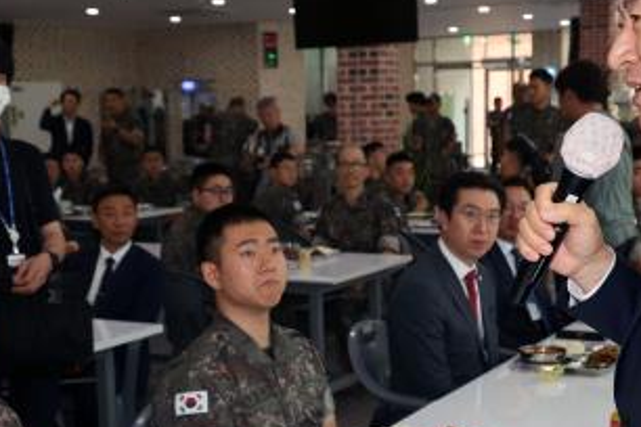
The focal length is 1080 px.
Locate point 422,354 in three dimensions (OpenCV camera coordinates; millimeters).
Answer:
(356, 497, 3743)

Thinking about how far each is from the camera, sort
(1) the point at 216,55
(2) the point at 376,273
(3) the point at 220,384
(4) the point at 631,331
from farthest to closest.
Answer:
(1) the point at 216,55, (2) the point at 376,273, (3) the point at 220,384, (4) the point at 631,331

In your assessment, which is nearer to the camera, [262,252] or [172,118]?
[262,252]

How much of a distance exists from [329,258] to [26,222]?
304cm

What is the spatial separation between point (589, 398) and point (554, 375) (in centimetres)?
31

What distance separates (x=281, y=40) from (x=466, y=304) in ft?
54.4

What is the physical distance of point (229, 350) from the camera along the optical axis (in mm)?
2838

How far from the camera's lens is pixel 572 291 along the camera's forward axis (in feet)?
5.13

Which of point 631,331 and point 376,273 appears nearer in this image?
point 631,331

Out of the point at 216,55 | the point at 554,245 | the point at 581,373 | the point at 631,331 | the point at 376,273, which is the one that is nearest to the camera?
the point at 631,331

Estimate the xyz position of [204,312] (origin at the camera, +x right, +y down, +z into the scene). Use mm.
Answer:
(-592, 509, 5454)

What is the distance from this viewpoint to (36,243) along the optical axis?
13.5 feet

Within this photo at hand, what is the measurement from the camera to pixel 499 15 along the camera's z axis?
19.2 m

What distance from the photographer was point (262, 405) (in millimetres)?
2826

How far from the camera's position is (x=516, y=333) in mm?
4839

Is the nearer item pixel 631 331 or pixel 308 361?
pixel 631 331

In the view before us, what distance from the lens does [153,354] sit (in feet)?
23.5

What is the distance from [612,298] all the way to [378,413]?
2.49 m

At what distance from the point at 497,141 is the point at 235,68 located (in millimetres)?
8697

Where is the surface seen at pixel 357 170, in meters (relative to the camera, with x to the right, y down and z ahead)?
(0.26, -0.29, 7.54)

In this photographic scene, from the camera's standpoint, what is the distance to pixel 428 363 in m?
3.73

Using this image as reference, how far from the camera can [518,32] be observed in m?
22.0

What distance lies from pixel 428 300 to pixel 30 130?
639 inches
